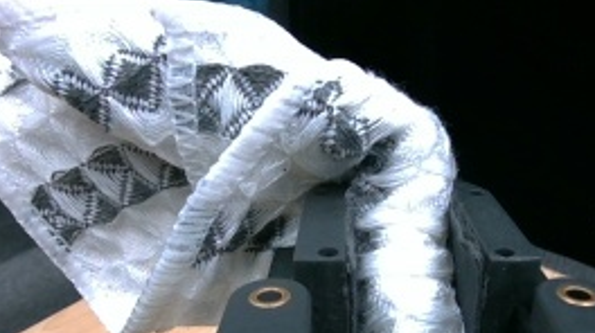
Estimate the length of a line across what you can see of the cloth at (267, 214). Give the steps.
Physical size: about 7.2 cm
Endpoints: (179, 325), (378, 77)
Size in pixels = sqrt((378 - 179)^2 + (325 - 77)^2) = 318 px
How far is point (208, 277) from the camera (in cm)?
10.9
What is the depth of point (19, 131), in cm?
10.5
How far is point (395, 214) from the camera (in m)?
0.097
